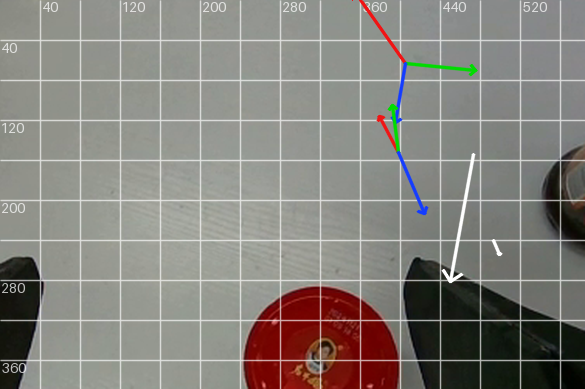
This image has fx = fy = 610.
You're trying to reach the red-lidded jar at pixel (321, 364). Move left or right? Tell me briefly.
I'm going with right.
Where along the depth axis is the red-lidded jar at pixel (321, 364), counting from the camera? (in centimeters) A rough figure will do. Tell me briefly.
Looks like 26 centimeters.
